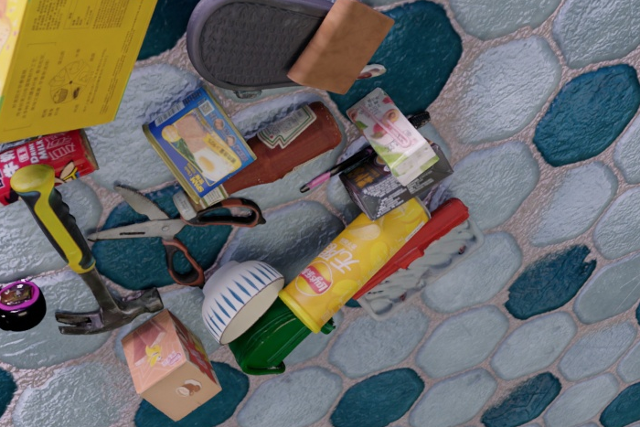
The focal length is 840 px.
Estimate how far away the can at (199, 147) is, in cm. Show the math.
Edge pixels: (164, 110), (226, 196)
Physical span parallel to the image plane ≈ 11.5 cm
Span in pixels = √((226 − 164)² + (196 − 110)²) = 106 px
Depth = focal length × physical span ÷ span in pixels = 840 × 11.5 ÷ 106 = 91.1 cm
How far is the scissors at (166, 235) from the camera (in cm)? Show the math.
Edge pixels: (88, 240), (264, 218)
Physical span parallel to the image plane ≈ 21.4 cm
Span in pixels = √((264 − 88)² + (240 − 218)²) = 177 px
Depth = focal length × physical span ÷ span in pixels = 840 × 21.4 ÷ 177 = 101.6 cm
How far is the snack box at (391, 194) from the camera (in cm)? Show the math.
Edge pixels: (350, 199), (443, 151)
Physical span parallel to the image plane ≈ 12.9 cm
Span in pixels = √((443 − 350)² + (199 − 151)²) = 105 px
Depth = focal length × physical span ÷ span in pixels = 840 × 12.9 ÷ 105 = 103.2 cm
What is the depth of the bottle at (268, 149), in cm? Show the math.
Edge pixels: (189, 202), (336, 119)
Physical span parallel to the image plane ≈ 19.4 cm
Span in pixels = √((336 − 189)² + (202 − 119)²) = 169 px
Depth = focal length × physical span ÷ span in pixels = 840 × 19.4 ÷ 169 = 96.4 cm
